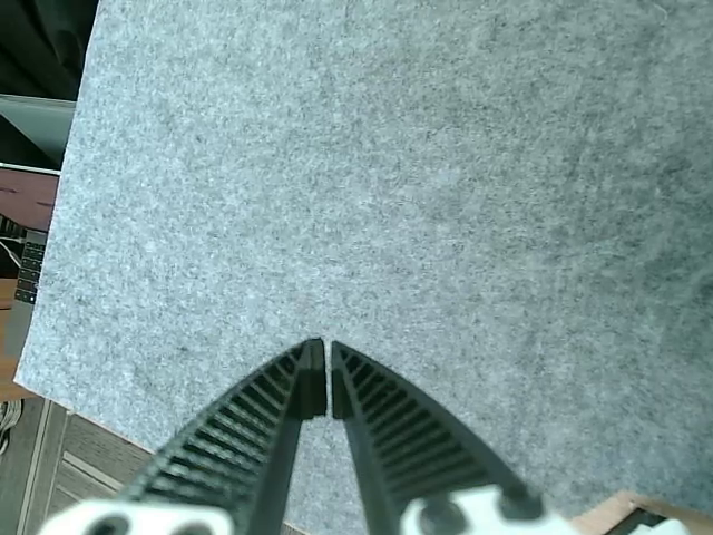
From the camera, how far is the spot at pixel (x=27, y=357)? Measure in cm. Reply in plain English.
About 41.3 centimetres.
From the camera, how far is the spot at pixel (x=360, y=59)? Measure in cm. Reply in plain English.
About 30.4 centimetres.
From the camera, how far is the spot at pixel (x=425, y=326)? Measure in cm. Reply in plain English.
About 28.0 centimetres.
From the camera, how far is the spot at pixel (x=412, y=456)? Measure in cm. Reply in plain English.
About 8.9 centimetres.
From the camera, how far is the spot at pixel (x=520, y=427)? Measure in cm. Reply in plain English.
About 25.7 centimetres.
From the camera, how far is the spot at pixel (x=443, y=106)? Measure in cm. Reply in plain English.
About 28.1 centimetres.
